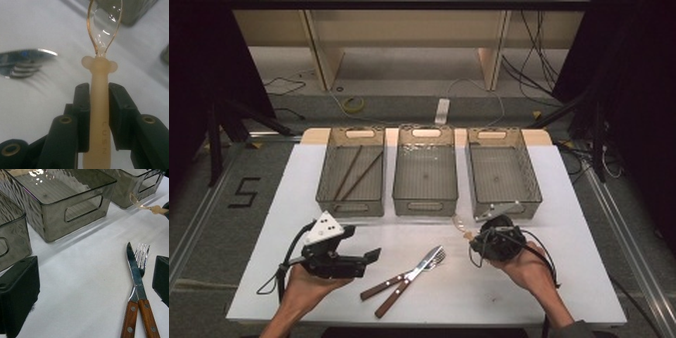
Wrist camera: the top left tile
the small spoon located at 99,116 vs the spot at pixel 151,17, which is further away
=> the spot at pixel 151,17
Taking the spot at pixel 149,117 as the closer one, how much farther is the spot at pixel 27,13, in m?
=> 0.121 meters
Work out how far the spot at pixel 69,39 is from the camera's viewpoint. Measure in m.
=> 0.180 meters
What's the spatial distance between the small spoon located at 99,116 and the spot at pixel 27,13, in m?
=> 0.172 meters
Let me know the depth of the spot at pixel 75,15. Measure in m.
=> 0.189 meters
